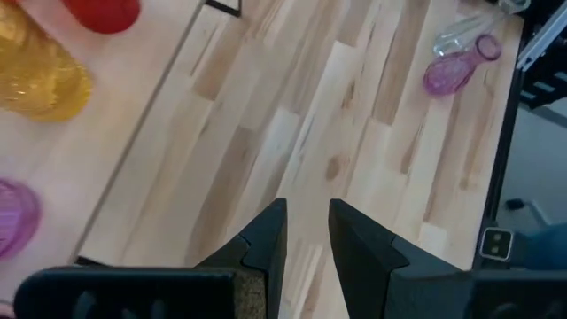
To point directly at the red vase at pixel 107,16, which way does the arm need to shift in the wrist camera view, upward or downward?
up
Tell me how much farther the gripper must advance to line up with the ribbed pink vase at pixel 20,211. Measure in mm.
87 mm
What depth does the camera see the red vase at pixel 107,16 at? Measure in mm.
241 mm
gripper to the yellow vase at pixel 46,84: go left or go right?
left
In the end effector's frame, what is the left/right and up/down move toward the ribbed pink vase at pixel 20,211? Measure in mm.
205 mm to the left, then 50 mm down
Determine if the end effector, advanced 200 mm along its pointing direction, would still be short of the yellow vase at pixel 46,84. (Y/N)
N
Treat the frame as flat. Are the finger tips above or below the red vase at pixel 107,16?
below
